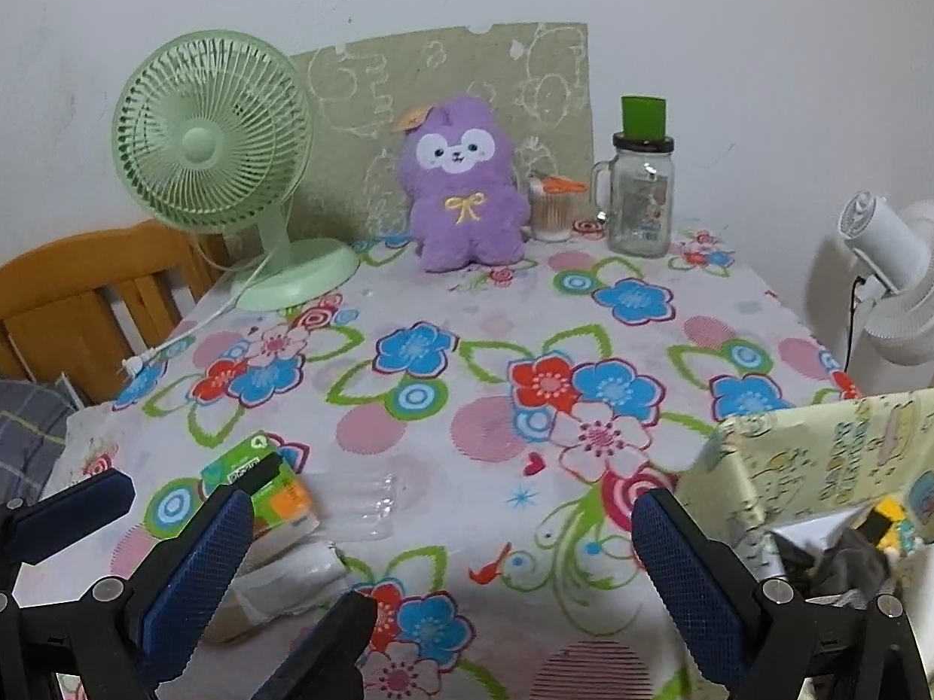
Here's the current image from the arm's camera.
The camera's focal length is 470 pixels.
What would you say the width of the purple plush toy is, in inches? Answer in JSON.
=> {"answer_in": 4.9}
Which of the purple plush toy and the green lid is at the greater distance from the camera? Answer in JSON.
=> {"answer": "purple plush toy"}
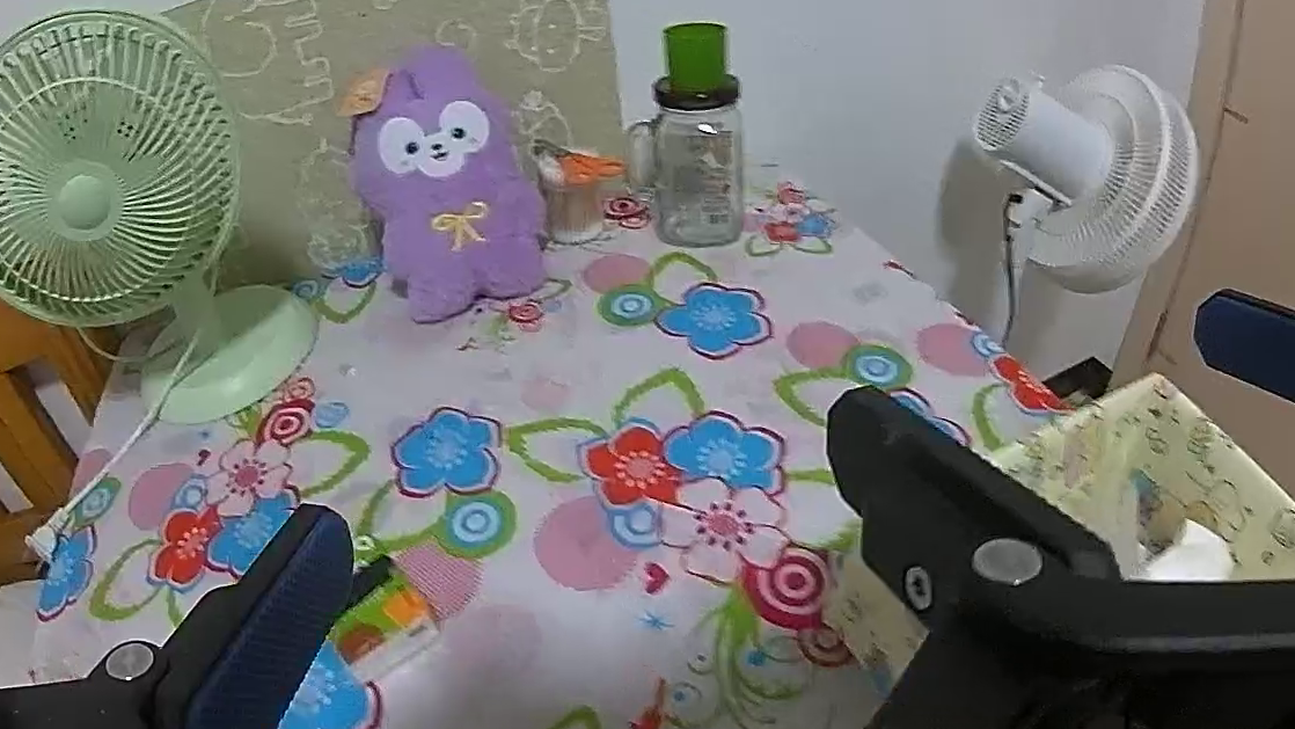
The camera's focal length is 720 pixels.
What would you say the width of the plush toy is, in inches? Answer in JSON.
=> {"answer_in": 4.8}
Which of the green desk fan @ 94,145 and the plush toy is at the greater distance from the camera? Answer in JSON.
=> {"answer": "plush toy"}
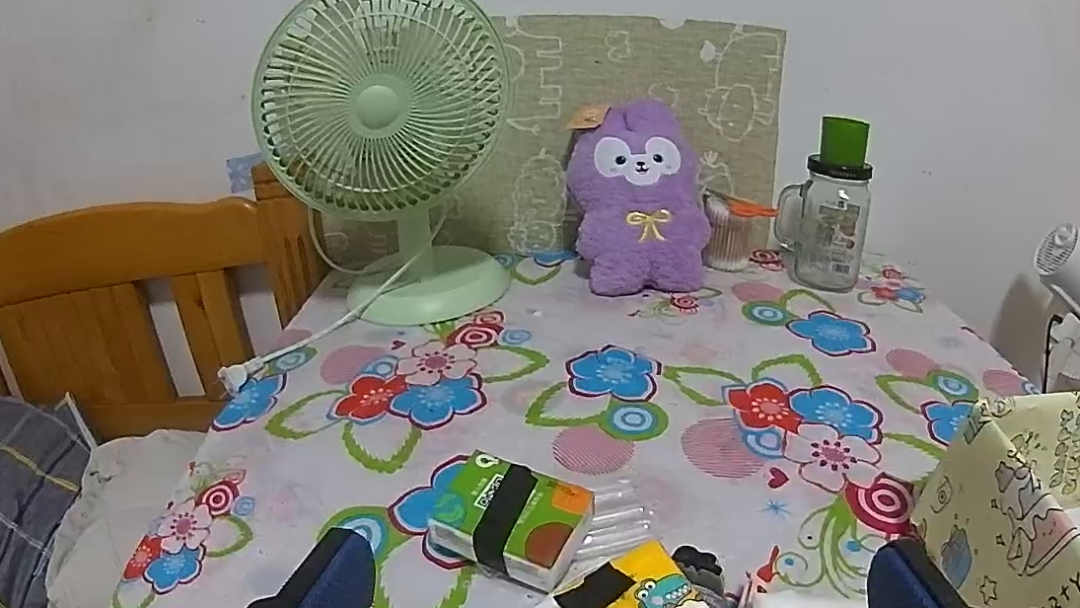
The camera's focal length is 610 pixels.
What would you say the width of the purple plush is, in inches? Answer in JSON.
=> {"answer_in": 4.8}
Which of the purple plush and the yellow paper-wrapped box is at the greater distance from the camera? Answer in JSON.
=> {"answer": "purple plush"}
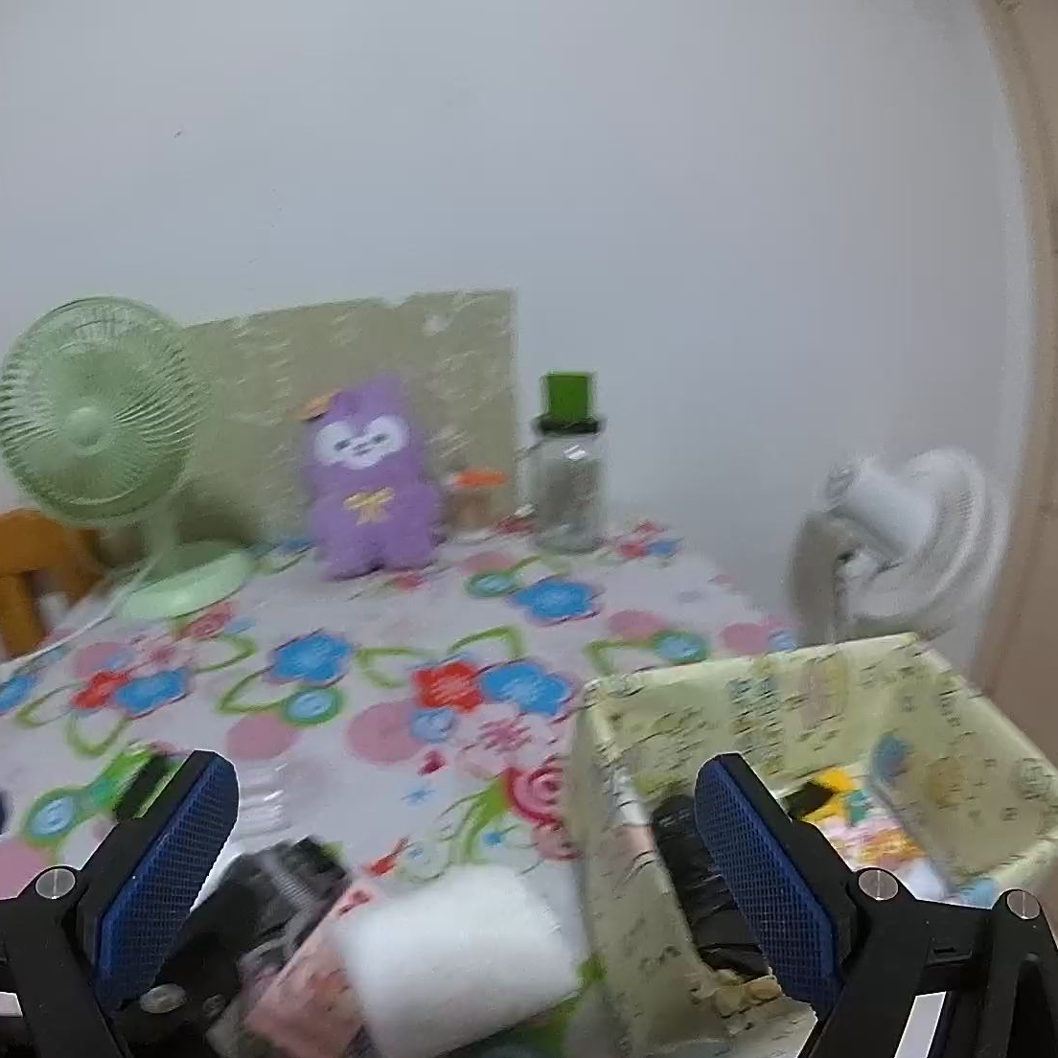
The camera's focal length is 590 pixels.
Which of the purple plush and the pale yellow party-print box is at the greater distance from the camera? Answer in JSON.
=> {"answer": "purple plush"}
